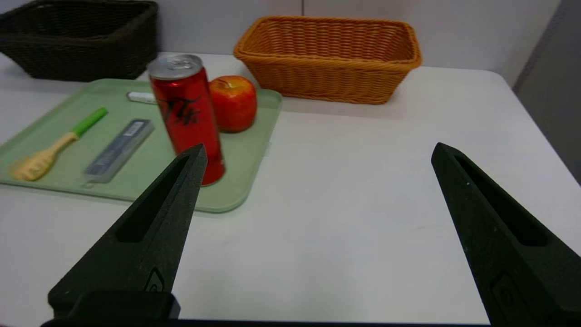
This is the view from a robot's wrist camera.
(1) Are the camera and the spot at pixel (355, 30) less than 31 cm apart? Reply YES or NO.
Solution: NO
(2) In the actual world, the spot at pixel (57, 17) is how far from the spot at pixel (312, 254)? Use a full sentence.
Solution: The vector from the spot at pixel (57, 17) to the spot at pixel (312, 254) has a length of 77.1 cm.
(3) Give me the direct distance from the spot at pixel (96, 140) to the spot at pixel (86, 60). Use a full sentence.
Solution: Going straight from the spot at pixel (96, 140) to the spot at pixel (86, 60) covers 19.5 cm.
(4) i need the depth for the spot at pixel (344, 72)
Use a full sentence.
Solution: From the lens, the spot at pixel (344, 72) is about 44.1 cm away.
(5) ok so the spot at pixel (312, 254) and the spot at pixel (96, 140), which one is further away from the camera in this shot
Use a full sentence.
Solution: Measured from the camera, the farther of the spot at pixel (312, 254) and the spot at pixel (96, 140) is the spot at pixel (96, 140).
